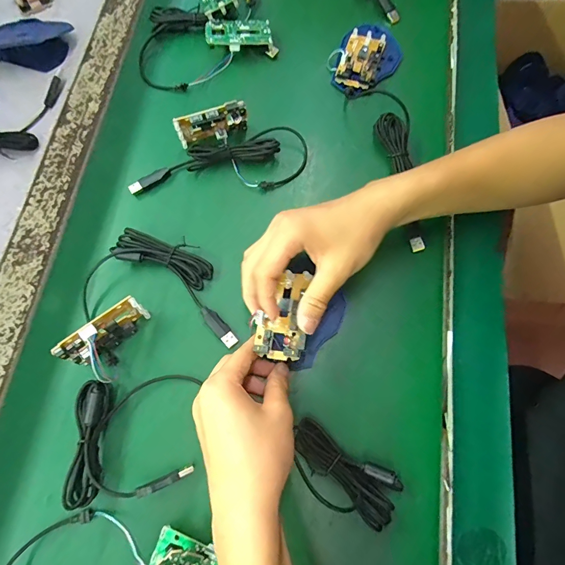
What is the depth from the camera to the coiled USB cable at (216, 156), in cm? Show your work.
Edge pixels: (129, 192), (308, 149)
True span across the line of sight ≈ 19.8 cm
Apparent span = √((308 - 129)² + (192 - 149)²) = 184 px
Focal length ≈ 360 px
Depth = focal length × true span / apparent span = 360 × 19.8 / 184 = 38.7 cm
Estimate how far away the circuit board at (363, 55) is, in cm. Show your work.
Edge pixels: (369, 30), (353, 89)
True span across the line of sight ≈ 7.3 cm
Apparent span = √((369 - 353)² + (89 - 30)²) = 61 px
Depth = focal length × true span / apparent span = 360 × 7.3 / 61 = 43.1 cm
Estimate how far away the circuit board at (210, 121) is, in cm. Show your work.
Edge pixels: (177, 135), (247, 114)
True span across the line of sight ≈ 7.9 cm
Apparent span = √((247 - 177)² + (135 - 114)²) = 73 px
Depth = focal length × true span / apparent span = 360 × 7.9 / 73 = 39.0 cm
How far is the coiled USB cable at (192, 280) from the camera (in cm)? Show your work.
Edge pixels: (82, 304), (236, 336)
True span across the line of sight ≈ 15.5 cm
Apparent span = √((236 - 82)² + (336 - 304)²) = 157 px
Depth = focal length × true span / apparent span = 360 × 15.5 / 157 = 35.5 cm
